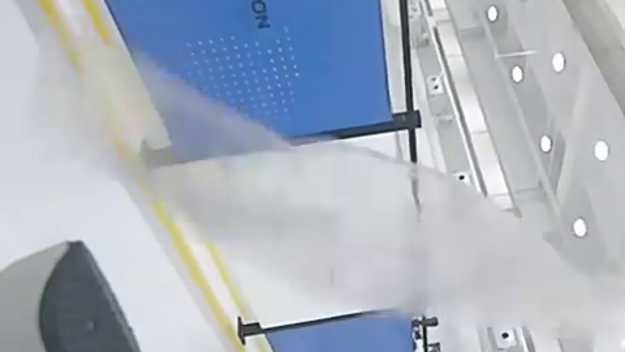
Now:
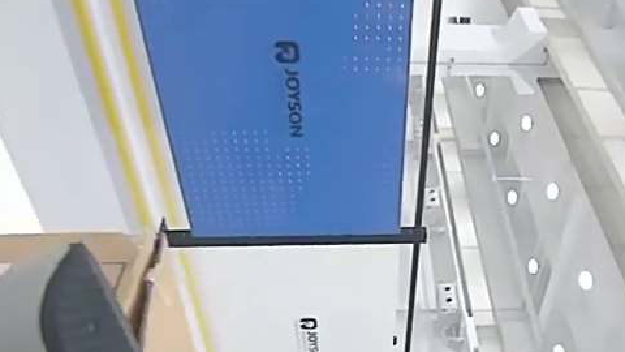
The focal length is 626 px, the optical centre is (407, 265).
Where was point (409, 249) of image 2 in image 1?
[404, 136]
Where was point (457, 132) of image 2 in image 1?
[453, 12]
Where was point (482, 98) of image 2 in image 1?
out of view
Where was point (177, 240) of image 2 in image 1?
[160, 159]
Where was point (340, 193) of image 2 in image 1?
[322, 86]
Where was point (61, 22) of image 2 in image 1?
out of view
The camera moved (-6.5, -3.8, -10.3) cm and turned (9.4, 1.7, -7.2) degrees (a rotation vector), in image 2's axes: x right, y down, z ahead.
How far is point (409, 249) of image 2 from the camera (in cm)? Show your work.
Same point in image 1: (404, 136)
Lens distortion: small
With the camera's turn undone = (404, 136) rotated by (-9.4, -1.7, 7.2) degrees = (395, 240)
Disparity in x = 395 - 409 = -14 px
Pixels from centre = 395 - 407 = -12 px
Depth = (focal length · move right - pixels from centre · move ahead) / disparity = (626 · (-6.5) - (-12) · (-10.3)) / (-14) = (-4069 - 123.6) / (-14) = -4192.6 / (-14) = 299.5 cm
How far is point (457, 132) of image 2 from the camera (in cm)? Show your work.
Same point in image 1: (453, 12)
Lens distortion: small
With the camera's turn undone = (453, 12) rotated by (-9.4, -1.7, 7.2) degrees = (456, 131)
Disparity in x = 456 - 457 = -1 px, too small to triangulate
Depth by eye ≈ 876.1 cm
